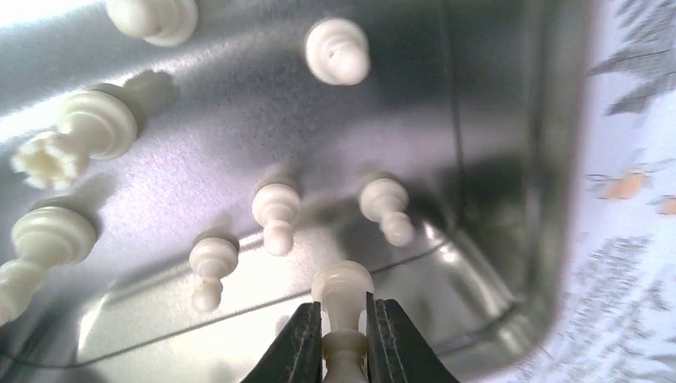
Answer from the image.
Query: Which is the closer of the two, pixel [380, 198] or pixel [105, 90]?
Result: pixel [105, 90]
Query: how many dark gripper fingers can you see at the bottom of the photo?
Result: there are two dark gripper fingers.
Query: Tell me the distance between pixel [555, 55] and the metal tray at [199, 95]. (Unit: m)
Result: 0.104
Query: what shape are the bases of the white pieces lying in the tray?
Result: their bases are round.
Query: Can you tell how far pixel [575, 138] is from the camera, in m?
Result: 0.125
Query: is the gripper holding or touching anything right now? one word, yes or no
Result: yes
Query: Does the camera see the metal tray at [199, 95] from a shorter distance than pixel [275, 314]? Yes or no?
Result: Yes
